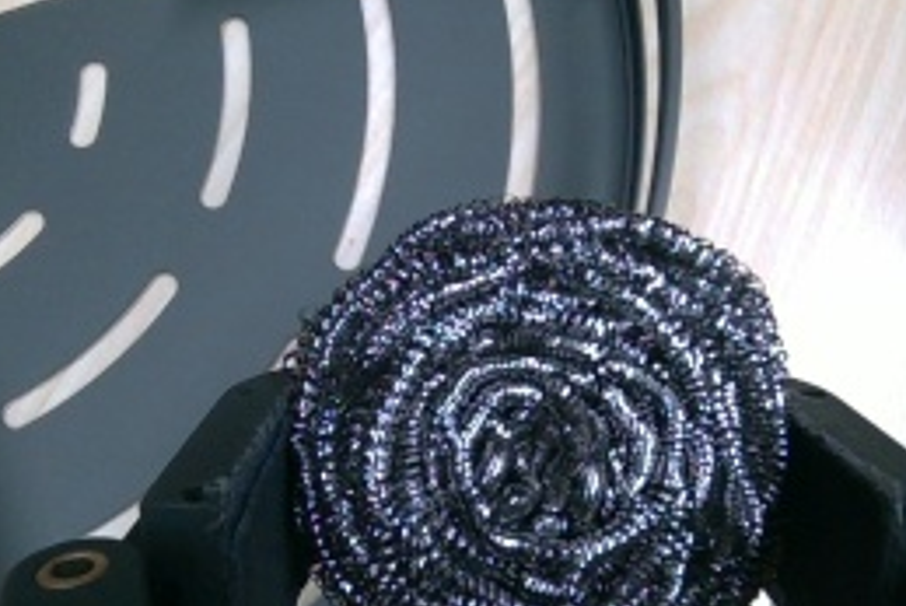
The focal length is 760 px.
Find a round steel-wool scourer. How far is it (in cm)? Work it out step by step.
Position in the image: (540, 404)
Edge pixels: (299, 457), (781, 457)
Size in the image = 781 - 299 = 482 px
True size ≈ 5.3 cm
Depth = focal length × true size / size in the image = 760 × 5.3 / 482 = 8.4 cm
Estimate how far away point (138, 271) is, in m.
0.203
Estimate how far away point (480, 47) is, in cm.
21.5
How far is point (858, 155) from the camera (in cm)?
21.2
